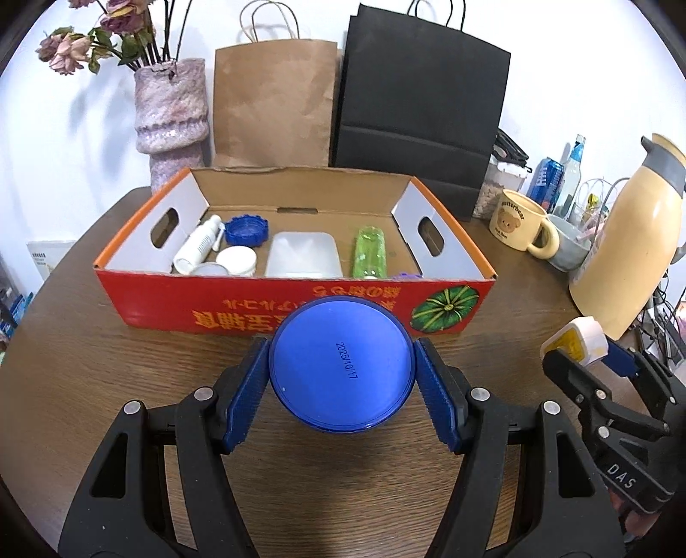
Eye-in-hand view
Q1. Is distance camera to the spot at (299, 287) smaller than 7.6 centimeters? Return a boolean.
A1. false

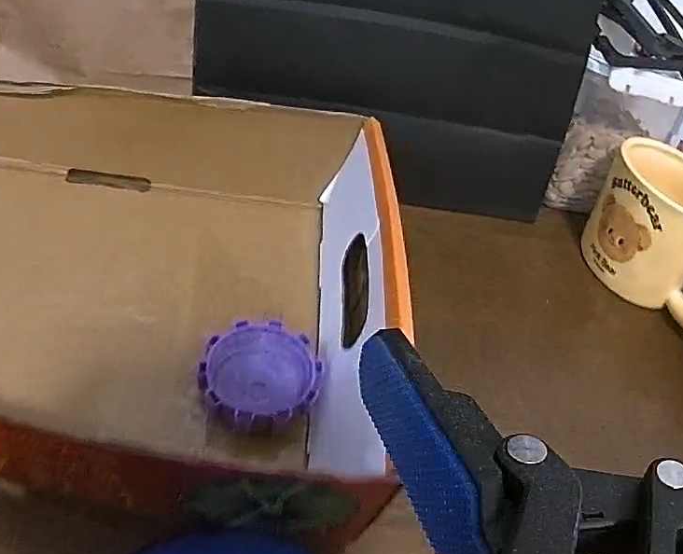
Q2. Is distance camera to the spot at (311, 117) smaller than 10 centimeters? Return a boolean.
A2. false

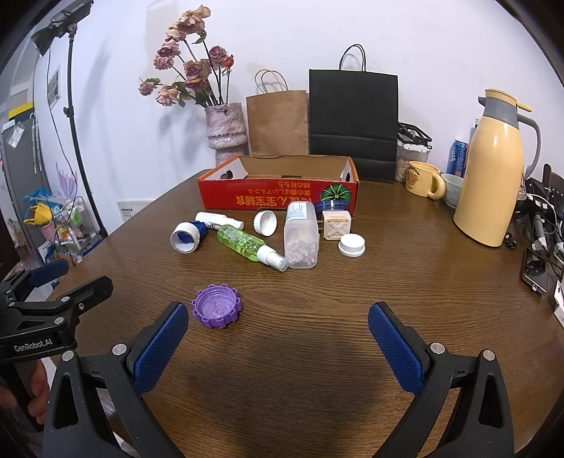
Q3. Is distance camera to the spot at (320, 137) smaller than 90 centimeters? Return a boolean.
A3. true

